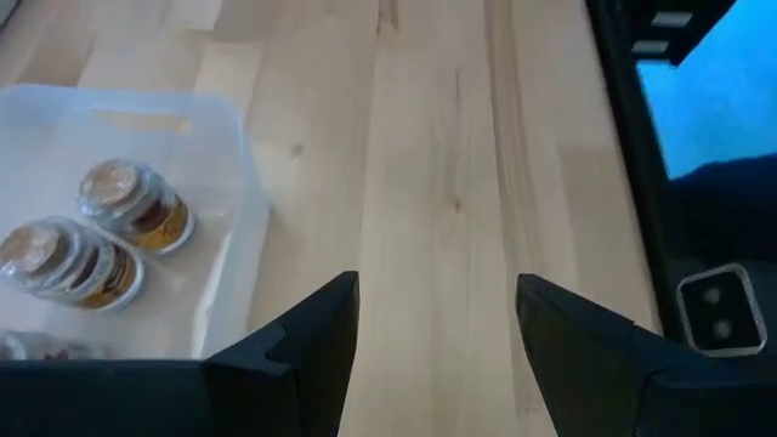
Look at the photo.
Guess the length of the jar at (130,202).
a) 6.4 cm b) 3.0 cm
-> a
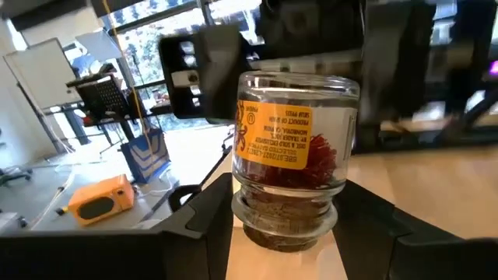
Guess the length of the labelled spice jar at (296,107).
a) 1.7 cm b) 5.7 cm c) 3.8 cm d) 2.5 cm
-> b
